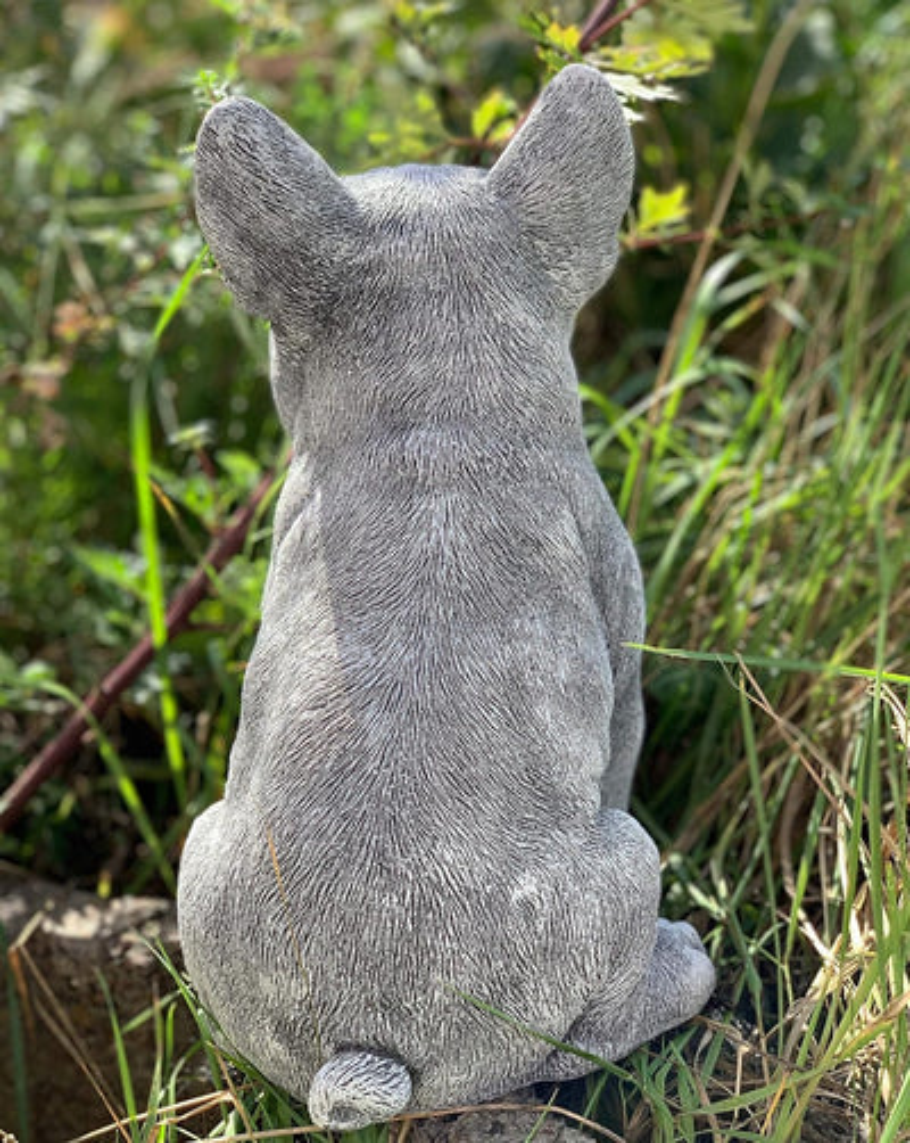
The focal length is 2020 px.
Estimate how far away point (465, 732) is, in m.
0.632
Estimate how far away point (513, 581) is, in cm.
64.7
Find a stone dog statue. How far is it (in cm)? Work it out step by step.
Position in the image: (433, 640)
Edges: (424, 167), (433, 1105)
Size in the image = sqrt((433 - 424)^2 + (1105 - 167)^2) = 938 px
Physical size ≈ 30.0 cm
Distance = focal length * physical size / size in the image = 2020 * 30.0 / 938 = 64.6 cm
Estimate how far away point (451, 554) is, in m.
0.643
